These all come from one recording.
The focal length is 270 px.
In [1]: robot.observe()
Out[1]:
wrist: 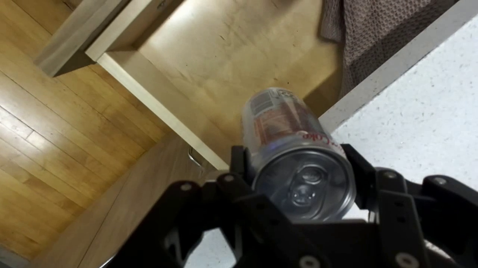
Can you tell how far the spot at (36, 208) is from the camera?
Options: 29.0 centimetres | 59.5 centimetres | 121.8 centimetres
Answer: 121.8 centimetres
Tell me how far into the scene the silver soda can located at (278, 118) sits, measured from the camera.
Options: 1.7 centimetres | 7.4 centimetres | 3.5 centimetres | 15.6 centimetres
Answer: 15.6 centimetres
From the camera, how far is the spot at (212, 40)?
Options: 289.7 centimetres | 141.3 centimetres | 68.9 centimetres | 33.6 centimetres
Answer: 33.6 centimetres
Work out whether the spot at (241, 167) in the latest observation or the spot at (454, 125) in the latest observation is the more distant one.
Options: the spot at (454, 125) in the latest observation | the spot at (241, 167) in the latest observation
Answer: the spot at (454, 125) in the latest observation
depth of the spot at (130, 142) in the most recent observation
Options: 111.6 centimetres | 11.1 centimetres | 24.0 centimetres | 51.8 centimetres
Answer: 111.6 centimetres
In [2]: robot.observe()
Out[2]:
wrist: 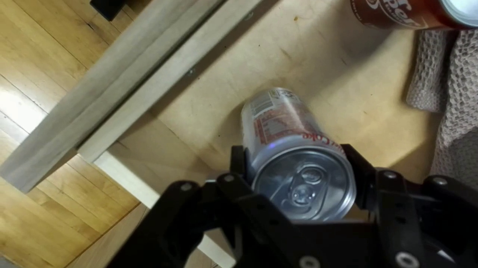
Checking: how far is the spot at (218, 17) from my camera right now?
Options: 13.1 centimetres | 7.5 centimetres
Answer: 13.1 centimetres
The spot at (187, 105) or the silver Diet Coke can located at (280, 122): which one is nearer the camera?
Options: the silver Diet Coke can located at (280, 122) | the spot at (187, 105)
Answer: the silver Diet Coke can located at (280, 122)
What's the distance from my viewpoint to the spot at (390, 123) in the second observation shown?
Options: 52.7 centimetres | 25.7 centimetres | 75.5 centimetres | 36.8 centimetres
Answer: 25.7 centimetres
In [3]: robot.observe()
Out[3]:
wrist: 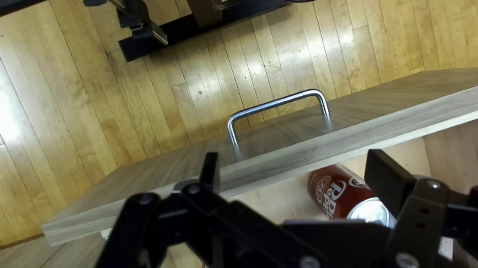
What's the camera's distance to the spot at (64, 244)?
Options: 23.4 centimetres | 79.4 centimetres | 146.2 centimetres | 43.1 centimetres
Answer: 79.4 centimetres
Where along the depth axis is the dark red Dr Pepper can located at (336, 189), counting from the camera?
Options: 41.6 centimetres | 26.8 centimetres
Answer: 26.8 centimetres
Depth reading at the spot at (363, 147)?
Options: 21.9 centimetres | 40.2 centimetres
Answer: 21.9 centimetres
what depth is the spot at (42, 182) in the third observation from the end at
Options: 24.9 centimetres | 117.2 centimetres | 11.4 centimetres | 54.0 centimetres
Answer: 117.2 centimetres
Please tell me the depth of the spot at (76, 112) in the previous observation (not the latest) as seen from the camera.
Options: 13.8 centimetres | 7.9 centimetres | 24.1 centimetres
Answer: 13.8 centimetres
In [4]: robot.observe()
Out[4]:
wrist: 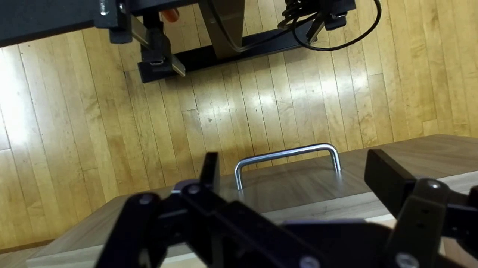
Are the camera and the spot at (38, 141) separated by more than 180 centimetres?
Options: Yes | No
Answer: No
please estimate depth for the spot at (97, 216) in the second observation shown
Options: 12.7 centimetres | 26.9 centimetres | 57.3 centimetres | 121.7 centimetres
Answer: 121.7 centimetres
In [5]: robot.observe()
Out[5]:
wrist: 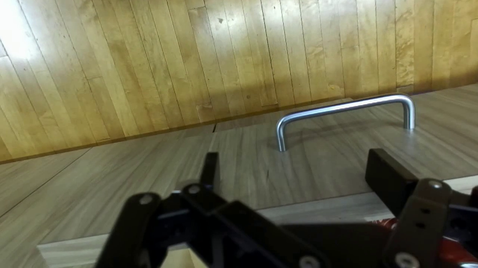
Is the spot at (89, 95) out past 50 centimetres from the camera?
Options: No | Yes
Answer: Yes
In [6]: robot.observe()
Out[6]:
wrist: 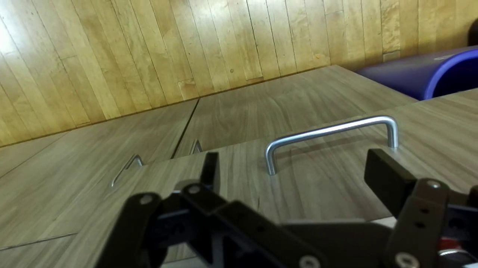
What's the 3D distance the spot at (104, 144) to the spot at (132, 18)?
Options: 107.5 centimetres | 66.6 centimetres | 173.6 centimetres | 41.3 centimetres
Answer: 41.3 centimetres
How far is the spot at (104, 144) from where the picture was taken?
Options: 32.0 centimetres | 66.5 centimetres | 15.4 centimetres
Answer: 66.5 centimetres
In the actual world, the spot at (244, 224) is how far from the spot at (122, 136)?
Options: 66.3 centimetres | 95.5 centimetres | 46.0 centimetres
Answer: 66.3 centimetres
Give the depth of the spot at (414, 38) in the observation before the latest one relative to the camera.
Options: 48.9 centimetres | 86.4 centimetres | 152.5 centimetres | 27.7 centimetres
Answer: 86.4 centimetres
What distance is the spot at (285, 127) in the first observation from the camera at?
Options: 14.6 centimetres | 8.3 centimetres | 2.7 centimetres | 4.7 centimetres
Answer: 14.6 centimetres
